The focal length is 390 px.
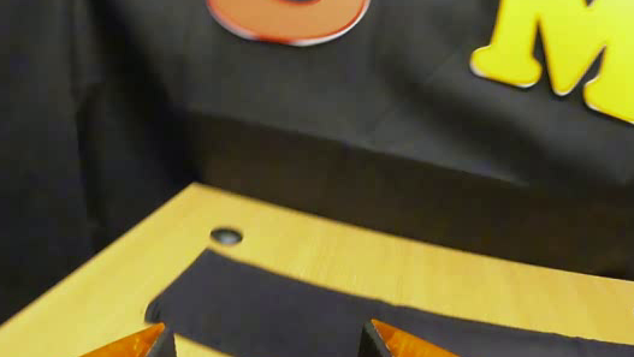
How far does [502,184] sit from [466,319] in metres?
0.225

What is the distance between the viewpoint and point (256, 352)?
1.195ft

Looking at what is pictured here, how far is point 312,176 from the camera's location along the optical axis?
1.965 feet

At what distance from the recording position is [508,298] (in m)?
0.520

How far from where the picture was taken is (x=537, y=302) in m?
0.516

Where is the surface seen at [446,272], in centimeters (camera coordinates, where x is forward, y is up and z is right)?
(57.1, -16.7, 20.9)

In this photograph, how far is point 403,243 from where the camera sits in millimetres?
651

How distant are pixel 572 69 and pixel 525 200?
235mm

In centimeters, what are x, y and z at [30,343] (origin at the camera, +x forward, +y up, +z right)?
(28.7, -20.2, -29.7)

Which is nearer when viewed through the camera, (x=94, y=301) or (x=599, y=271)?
(x=94, y=301)

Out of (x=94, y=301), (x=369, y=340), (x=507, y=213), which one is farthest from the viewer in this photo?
(x=507, y=213)

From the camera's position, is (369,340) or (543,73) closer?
(369,340)

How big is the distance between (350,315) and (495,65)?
41.3 centimetres

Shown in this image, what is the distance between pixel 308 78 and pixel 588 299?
25.24 inches

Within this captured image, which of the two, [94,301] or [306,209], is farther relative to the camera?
[306,209]

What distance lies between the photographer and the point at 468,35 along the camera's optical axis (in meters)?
0.450

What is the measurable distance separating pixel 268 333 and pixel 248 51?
0.424 m

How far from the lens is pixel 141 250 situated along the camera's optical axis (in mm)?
504

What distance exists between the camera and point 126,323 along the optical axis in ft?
1.191

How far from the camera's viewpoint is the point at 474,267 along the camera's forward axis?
23.52 inches

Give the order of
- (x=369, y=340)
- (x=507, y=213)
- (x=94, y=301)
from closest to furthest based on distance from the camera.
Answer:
1. (x=369, y=340)
2. (x=94, y=301)
3. (x=507, y=213)

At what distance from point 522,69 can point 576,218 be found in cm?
29.8

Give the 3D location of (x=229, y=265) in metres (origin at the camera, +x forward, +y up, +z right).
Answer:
(0.505, -0.136, -0.119)
